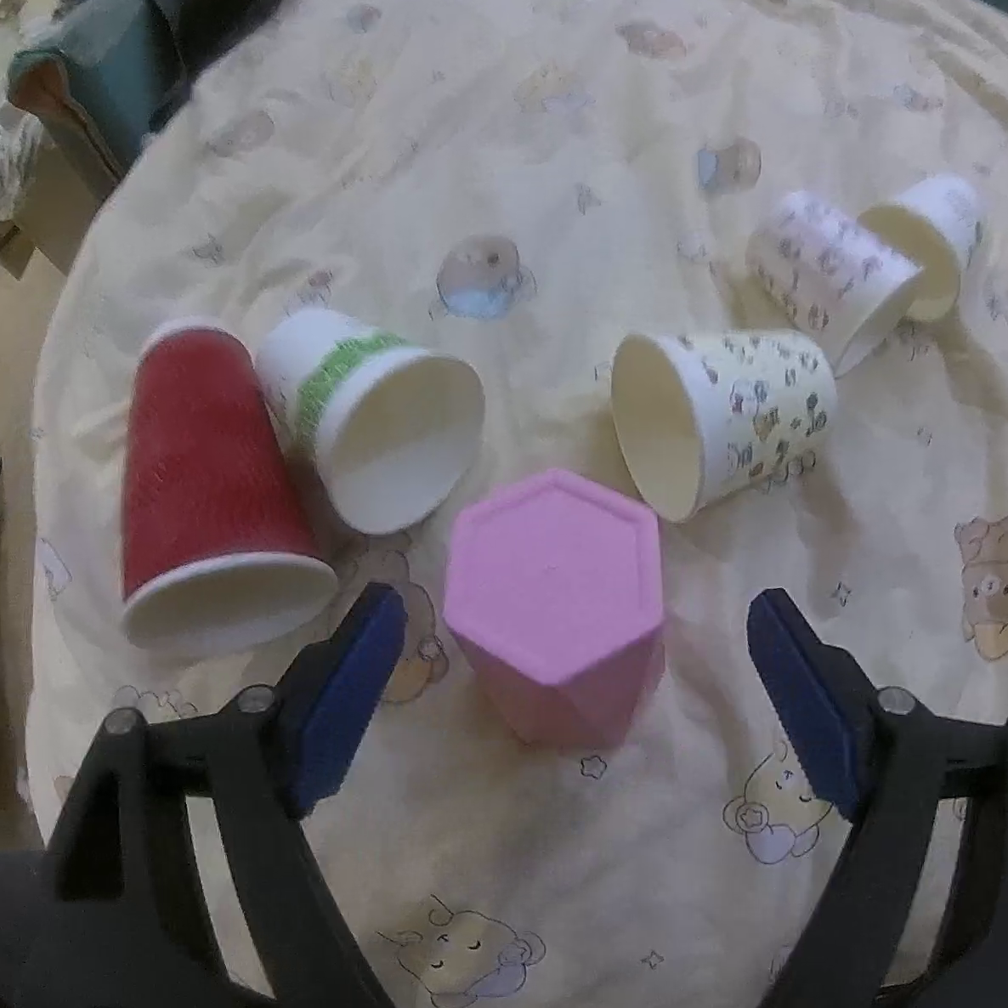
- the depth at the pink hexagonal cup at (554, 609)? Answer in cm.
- It's about 10.5 cm away.
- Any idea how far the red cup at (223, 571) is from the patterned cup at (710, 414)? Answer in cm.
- ~15.3 cm
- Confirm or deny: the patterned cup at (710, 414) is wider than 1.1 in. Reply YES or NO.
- YES
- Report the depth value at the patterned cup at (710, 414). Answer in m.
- The patterned cup at (710, 414) sits about 0.157 m away.
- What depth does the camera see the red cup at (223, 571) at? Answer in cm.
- Depth: 12.3 cm.
